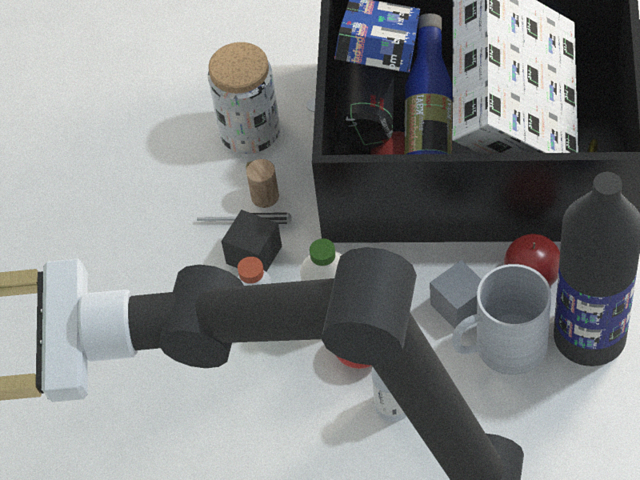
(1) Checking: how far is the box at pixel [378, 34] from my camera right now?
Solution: 198cm.
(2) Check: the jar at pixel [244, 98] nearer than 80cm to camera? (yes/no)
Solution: No.
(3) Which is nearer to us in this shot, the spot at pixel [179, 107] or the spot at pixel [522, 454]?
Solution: The spot at pixel [522, 454].
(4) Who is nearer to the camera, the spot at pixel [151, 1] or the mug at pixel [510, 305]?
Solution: The mug at pixel [510, 305].
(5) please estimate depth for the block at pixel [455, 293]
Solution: 198cm.
